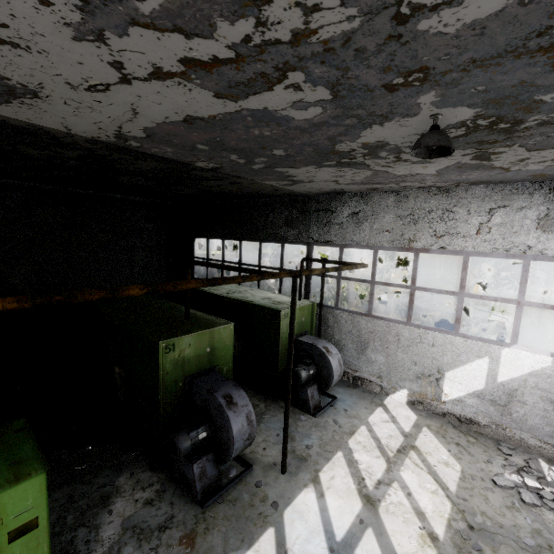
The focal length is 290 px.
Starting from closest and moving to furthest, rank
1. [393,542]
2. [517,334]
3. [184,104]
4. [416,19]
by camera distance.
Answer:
1. [416,19]
2. [184,104]
3. [393,542]
4. [517,334]

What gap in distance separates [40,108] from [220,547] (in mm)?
7480

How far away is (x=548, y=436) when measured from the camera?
294 inches

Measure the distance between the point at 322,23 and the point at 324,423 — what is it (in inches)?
345

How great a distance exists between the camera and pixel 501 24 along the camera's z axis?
222 cm

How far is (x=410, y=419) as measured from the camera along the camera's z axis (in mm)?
8802

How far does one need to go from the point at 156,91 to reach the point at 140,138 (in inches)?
84.5

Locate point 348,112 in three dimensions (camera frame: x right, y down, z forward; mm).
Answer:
(951, -2187, 3857)

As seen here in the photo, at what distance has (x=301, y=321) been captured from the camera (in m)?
9.86

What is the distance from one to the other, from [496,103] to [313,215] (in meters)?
8.04

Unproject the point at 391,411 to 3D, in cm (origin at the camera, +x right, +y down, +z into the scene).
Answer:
(357, 420, 917)

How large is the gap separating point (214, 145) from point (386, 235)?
645cm

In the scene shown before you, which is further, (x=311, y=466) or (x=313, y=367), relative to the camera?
(x=313, y=367)

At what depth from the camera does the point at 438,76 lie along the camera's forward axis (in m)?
2.95

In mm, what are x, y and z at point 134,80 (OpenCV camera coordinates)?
(-1631, -2242, 3281)

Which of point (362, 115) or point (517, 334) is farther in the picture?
point (517, 334)

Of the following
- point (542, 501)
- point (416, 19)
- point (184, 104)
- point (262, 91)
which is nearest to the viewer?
point (416, 19)

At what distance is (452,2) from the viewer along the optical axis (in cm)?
204

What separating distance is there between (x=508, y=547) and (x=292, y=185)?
946 centimetres

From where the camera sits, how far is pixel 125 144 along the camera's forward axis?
18.8ft

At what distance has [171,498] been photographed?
576cm

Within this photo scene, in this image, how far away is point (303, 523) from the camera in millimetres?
5427

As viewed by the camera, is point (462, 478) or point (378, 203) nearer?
point (462, 478)
